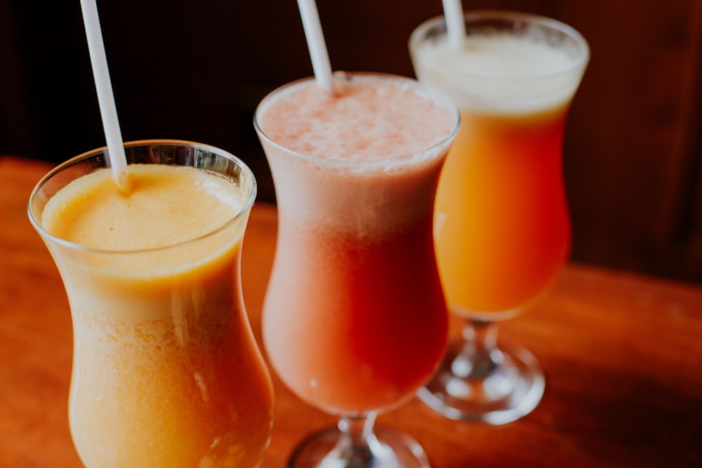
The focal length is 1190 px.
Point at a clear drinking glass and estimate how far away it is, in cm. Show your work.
Pixel: (499, 196)
Edges: (485, 421), (507, 11)
Apparent span = sqrt((507 - 485)**2 + (421 - 11)**2) = 411 px
Real span ~ 18.8 cm
Distance from the camera = focal length * real span / apparent span = 1190 * 18.8 / 411 = 54.4 cm
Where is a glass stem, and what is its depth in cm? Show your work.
Pixel: (478, 351)
Edges: (470, 379), (486, 321)
Apparent span = sqrt((486 - 470)**2 + (379 - 321)**2) = 60 px
Real span ~ 3.0 cm
Distance from the camera = focal length * real span / apparent span = 1190 * 3.0 / 60 = 59.5 cm
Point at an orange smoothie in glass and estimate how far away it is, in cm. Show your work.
Pixel: (354, 239)
Edges: (354, 74), (354, 413)
Apparent span = 413 - 74 = 339 px
Real span ~ 13.7 cm
Distance from the camera = focal length * real span / apparent span = 1190 * 13.7 / 339 = 48.1 cm
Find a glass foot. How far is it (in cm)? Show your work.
Pixel: (486, 386)
Edges: (418, 394), (544, 379)
Apparent span = sqrt((544 - 418)**2 + (394 - 379)**2) = 127 px
Real span ~ 6.2 cm
Distance from the camera = focal length * real span / apparent span = 1190 * 6.2 / 127 = 58.1 cm
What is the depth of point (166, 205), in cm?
42.5
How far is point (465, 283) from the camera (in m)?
0.547
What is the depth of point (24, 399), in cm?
53.7
